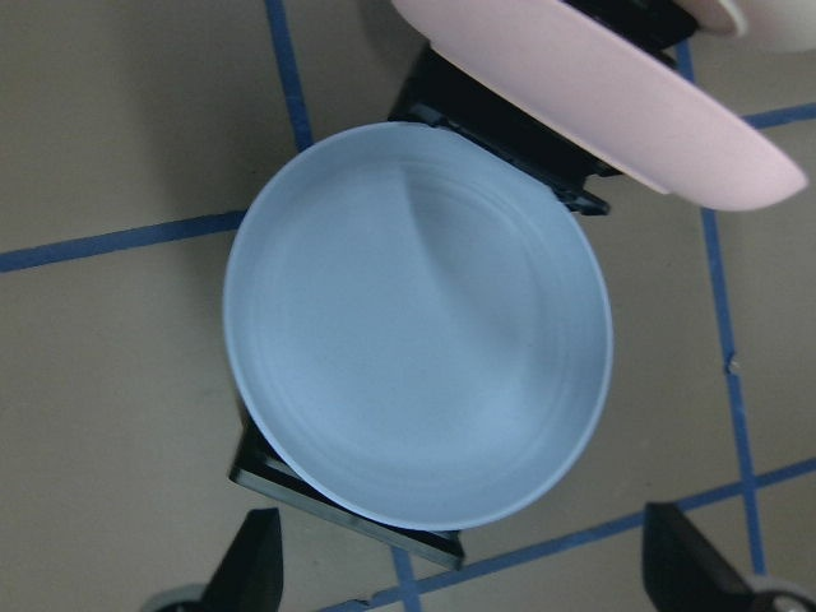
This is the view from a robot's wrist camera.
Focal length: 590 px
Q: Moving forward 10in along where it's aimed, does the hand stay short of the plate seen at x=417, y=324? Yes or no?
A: No
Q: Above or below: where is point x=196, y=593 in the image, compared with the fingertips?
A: Below
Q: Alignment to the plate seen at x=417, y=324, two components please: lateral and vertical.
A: 0.4in left, then 1.2in up
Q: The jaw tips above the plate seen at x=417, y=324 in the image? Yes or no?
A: No
